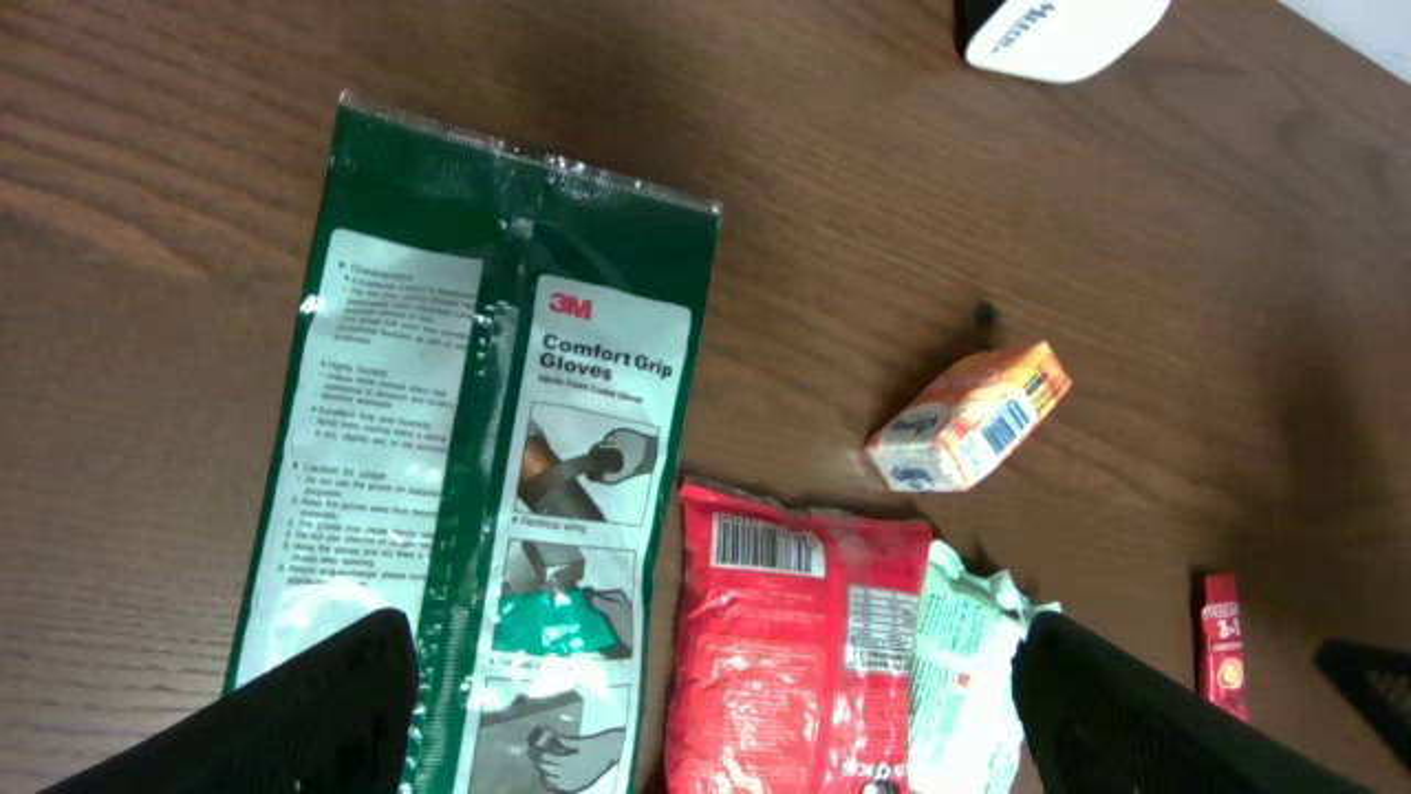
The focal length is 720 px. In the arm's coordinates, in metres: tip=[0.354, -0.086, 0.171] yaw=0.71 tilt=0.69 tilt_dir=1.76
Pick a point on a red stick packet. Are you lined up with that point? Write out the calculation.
Red stick packet: at (796, 631)
Where the gripper would land if lowered vertically: (519, 552)
Error right in the picture ≈ 0.098 m
Error up in the picture ≈ -0.029 m
Picture right, in the arm's axes = (cos(yaw), sin(yaw)) = (cos(0.71), sin(0.71)) = (0.758, 0.652)
Picture up, in the arm's axes = (-sin(yaw), cos(yaw)) = (-0.652, 0.758)
Move = error right · picture right + error up · picture up = 0.098 · (0.758, 0.652) + (-0.029) · (-0.652, 0.758) = (0.093, 0.042) m
New position = tip + move = (0.354, -0.086) + (0.093, 0.042) = (0.447, -0.044) m
Distance to move = √(0.093² + 0.042²) = 0.102 m
Lined up (within 0.02 m)? 0.102 ≥ 0.02, so no
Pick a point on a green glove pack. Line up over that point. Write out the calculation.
Green glove pack: at (508, 283)
Where the gripper would land if lowered vertically: (519, 552)
Error right in the picture ≈ -0.009 m
Error up in the picture ≈ 0.094 m
Picture right, in the arm's axes = (cos(yaw), sin(yaw)) = (cos(0.71), sin(0.71)) = (0.758, 0.652)
Picture up, in the arm's axes = (-sin(yaw), cos(yaw)) = (-0.652, 0.758)
Move = error right · picture right + error up · picture up = -0.009 · (0.758, 0.652) + 0.094 · (-0.652, 0.758) = (-0.068, 0.065) m
New position = tip + move = (0.354, -0.086) + (-0.068, 0.065) = (0.286, -0.021) m
Distance to move = √((-0.068)² + 0.065²) = 0.094 m
Already lined up (within 0.02 m)? 0.094 ≥ 0.02, so no
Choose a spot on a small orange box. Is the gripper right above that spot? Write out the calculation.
Small orange box: at (982, 406)
Where the gripper would land if lowered vertically: (519, 552)
Error right in the picture ≈ 0.169 m
Error up in the picture ≈ 0.057 m
Picture right, in the arm's axes = (cos(yaw), sin(yaw)) = (cos(0.71), sin(0.71)) = (0.758, 0.652)
Picture up, in the arm's axes = (-sin(yaw), cos(yaw)) = (-0.652, 0.758)
Move = error right · picture right + error up · picture up = 0.169 · (0.758, 0.652) + 0.057 · (-0.652, 0.758) = (0.091, 0.153) m
New position = tip + move = (0.354, -0.086) + (0.091, 0.153) = (0.445, 0.067) m
Distance to move = √(0.091² + 0.153²) = 0.178 m
Lined up (within 0.02 m)? 0.178 ≥ 0.02, so no
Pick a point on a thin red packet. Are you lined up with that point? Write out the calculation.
Thin red packet: at (1222, 651)
Where the gripper would land if lowered vertically: (519, 552)
Error right in the picture ≈ 0.373 m
Error up in the picture ≈ -0.060 m
Picture right, in the arm's axes = (cos(yaw), sin(yaw)) = (cos(0.71), sin(0.71)) = (0.758, 0.652)
Picture up, in the arm's axes = (-sin(yaw), cos(yaw)) = (-0.652, 0.758)
Move = error right · picture right + error up · picture up = 0.373 · (0.758, 0.652) + (-0.060) · (-0.652, 0.758) = (0.322, 0.198) m
New position = tip + move = (0.354, -0.086) + (0.322, 0.198) = (0.676, 0.112) m
Distance to move = √(0.322² + 0.198²) = 0.378 m
Lined up (within 0.02 m)? 0.378 ≥ 0.02, so no
